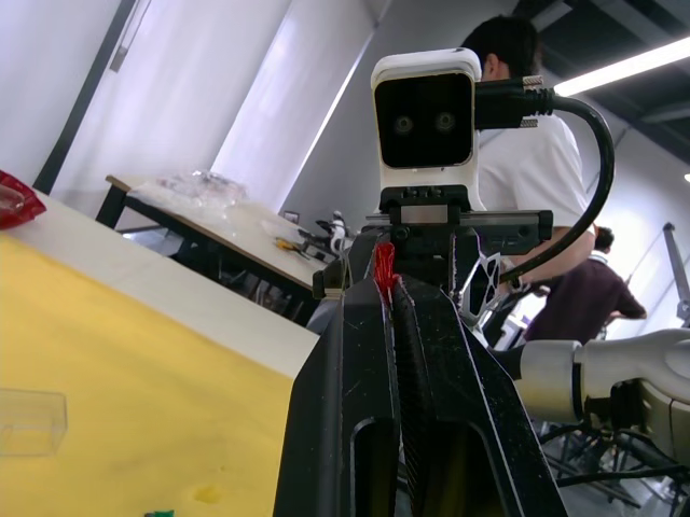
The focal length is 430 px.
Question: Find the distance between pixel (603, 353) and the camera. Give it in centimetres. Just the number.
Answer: 31.3

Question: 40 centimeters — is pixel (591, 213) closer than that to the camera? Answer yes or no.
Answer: Yes.

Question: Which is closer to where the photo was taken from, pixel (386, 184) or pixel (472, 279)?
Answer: pixel (472, 279)

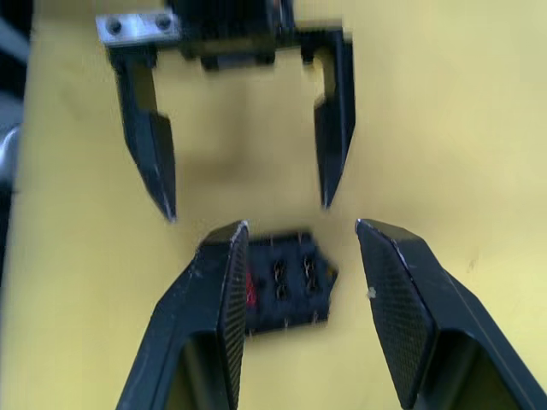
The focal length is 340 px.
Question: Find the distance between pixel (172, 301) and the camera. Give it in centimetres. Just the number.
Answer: 6.4

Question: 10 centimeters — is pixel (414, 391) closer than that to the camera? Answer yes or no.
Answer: Yes.

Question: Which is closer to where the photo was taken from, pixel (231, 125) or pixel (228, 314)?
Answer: pixel (228, 314)

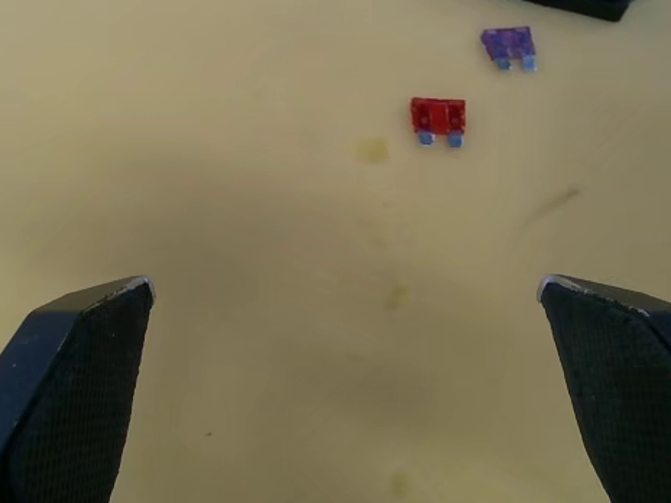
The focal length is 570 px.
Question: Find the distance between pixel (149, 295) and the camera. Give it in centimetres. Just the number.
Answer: 10.4

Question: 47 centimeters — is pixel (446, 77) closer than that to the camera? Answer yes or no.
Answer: Yes.

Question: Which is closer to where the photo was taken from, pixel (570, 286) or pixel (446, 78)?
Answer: pixel (570, 286)

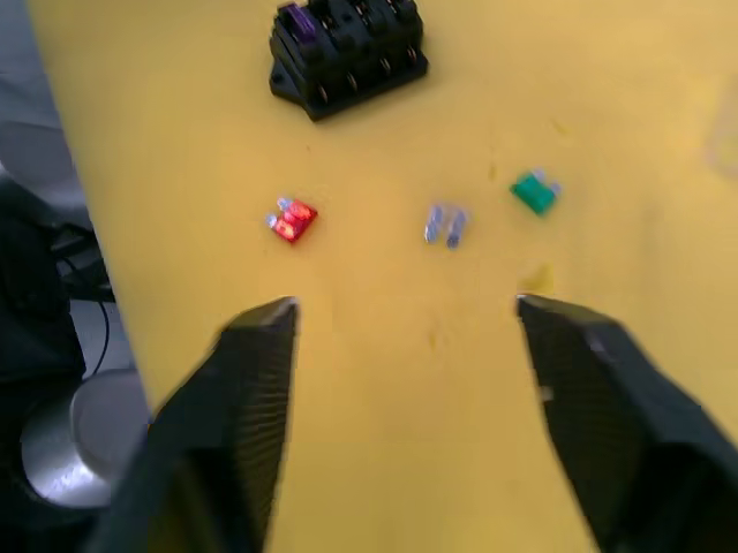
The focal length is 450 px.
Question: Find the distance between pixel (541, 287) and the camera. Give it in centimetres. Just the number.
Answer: 18.8

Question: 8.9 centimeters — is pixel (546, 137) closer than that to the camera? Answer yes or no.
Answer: No.

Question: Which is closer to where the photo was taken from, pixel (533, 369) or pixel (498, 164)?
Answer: pixel (533, 369)

